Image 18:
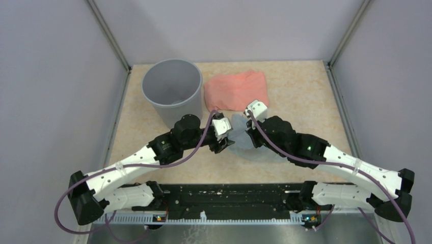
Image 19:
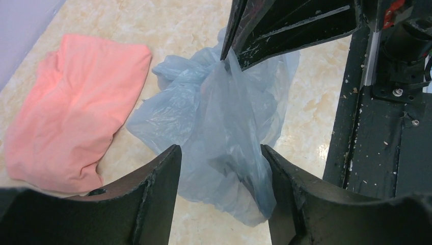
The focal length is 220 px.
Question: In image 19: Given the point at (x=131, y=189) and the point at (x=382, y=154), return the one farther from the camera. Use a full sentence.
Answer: Depth comparison of the point at (x=131, y=189) and the point at (x=382, y=154): the farther is the point at (x=382, y=154).

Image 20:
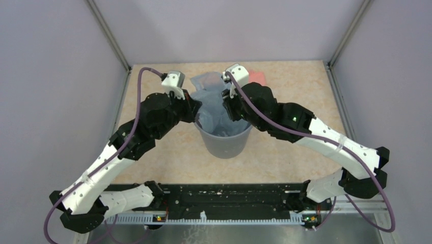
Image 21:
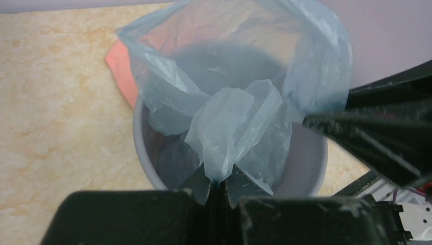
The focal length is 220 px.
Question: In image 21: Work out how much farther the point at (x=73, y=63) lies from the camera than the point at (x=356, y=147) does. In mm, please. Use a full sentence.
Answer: Along the optical axis, the point at (x=73, y=63) is offset behind the point at (x=356, y=147) by 350 millimeters.

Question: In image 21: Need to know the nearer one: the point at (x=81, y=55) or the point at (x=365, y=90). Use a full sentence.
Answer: Between the point at (x=81, y=55) and the point at (x=365, y=90), the one that comes first in depth is the point at (x=365, y=90).

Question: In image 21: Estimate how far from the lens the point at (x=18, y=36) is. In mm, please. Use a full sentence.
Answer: In camera coordinates, the point at (x=18, y=36) has a depth of 496 millimeters.

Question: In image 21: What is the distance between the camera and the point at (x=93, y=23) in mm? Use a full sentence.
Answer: The z-distance from the camera to the point at (x=93, y=23) is 564 millimeters.

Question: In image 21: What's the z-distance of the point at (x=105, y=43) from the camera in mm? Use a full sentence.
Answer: The camera sees the point at (x=105, y=43) at a depth of 553 millimeters.

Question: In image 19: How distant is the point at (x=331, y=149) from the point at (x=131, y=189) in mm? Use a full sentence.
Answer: The Euclidean distance from the point at (x=131, y=189) to the point at (x=331, y=149) measures 346 millimeters.

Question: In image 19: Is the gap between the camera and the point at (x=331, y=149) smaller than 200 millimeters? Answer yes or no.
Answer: no

